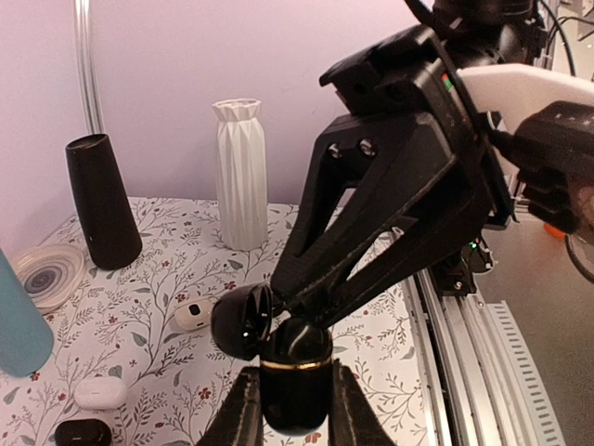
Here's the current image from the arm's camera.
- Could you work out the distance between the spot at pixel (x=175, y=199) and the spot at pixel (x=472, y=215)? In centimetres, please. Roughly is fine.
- About 68cm, straight-line.
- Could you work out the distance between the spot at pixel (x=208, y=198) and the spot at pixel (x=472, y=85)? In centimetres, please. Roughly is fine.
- About 71cm, straight-line.
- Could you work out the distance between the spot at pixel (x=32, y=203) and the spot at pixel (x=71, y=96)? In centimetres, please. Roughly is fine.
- About 27cm, straight-line.
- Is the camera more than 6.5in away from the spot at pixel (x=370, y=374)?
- yep
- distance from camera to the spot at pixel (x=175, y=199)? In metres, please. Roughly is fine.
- Depth: 0.69m.
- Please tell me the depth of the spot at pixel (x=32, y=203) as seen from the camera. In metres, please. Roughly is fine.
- Approximately 0.50m.
